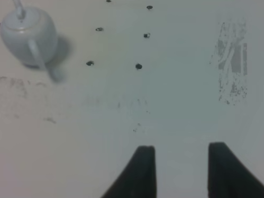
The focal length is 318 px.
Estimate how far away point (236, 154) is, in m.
0.378
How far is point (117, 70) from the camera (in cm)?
46.5
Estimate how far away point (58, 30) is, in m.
0.521
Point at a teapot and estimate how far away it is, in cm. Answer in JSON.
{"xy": [27, 35], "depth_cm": 41.4}
